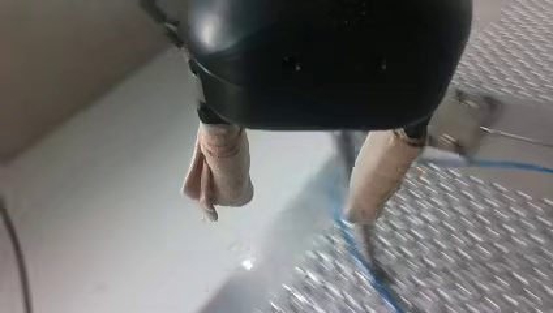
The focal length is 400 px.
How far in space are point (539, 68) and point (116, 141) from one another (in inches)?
22.21

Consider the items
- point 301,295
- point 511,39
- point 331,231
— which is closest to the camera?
point 301,295

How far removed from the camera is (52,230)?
0.49 m

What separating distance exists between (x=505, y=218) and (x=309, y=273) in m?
0.17

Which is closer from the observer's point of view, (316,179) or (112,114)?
(316,179)

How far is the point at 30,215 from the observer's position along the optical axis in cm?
51.9

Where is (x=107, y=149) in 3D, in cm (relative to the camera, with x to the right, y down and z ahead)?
(-25.5, -2.9, 58.5)

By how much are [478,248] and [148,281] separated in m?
0.30

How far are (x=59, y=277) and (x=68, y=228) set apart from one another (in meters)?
0.07

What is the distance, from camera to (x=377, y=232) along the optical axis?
0.36m

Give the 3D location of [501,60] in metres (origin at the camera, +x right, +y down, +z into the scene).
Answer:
(0.267, -0.131, 0.482)

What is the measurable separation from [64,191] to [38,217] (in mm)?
46

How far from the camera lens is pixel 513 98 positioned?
0.43 meters

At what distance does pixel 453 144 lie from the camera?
1.311 ft

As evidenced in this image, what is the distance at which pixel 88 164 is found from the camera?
569 mm

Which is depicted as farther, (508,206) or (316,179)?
(316,179)

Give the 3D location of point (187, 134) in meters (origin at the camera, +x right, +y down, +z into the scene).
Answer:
(-0.132, -0.048, 0.555)

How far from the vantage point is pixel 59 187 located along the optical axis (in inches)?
21.58

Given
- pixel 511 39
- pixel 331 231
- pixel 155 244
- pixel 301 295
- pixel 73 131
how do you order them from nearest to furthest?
pixel 301 295 → pixel 331 231 → pixel 155 244 → pixel 511 39 → pixel 73 131

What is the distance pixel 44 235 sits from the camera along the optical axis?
483 mm

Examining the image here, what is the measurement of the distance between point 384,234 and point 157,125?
1.274 ft

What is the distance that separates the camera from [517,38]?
506 millimetres

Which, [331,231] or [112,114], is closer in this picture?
[331,231]
